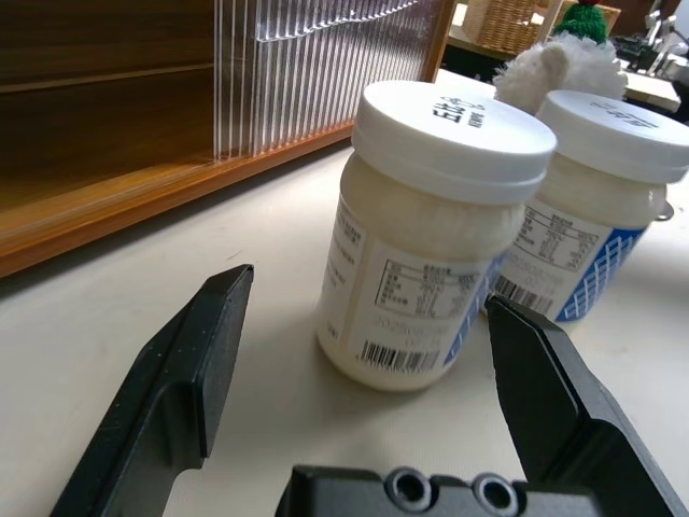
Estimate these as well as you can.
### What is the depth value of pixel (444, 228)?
Looks like 118 millimeters.

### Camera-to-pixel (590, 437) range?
About 71 millimeters.

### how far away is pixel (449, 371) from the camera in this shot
Depth: 169 millimeters.

